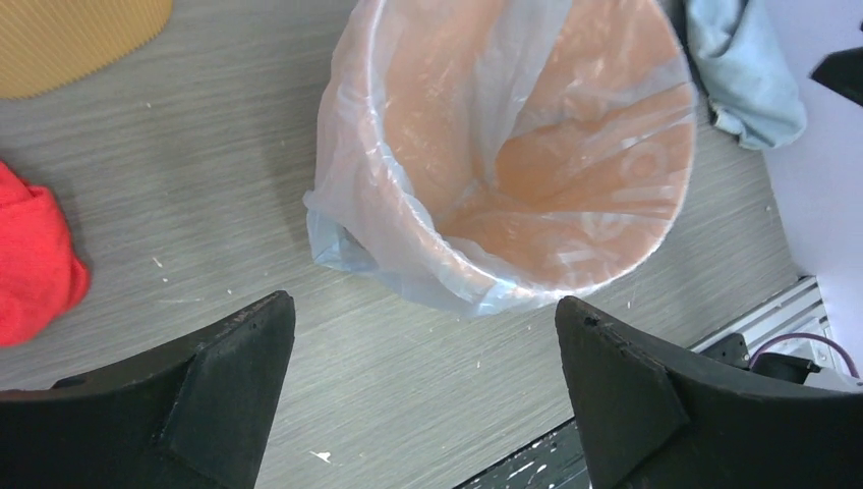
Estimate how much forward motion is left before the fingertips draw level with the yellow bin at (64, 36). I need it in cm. 24.4 cm
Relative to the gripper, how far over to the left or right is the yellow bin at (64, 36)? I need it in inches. Left: 10.6 in
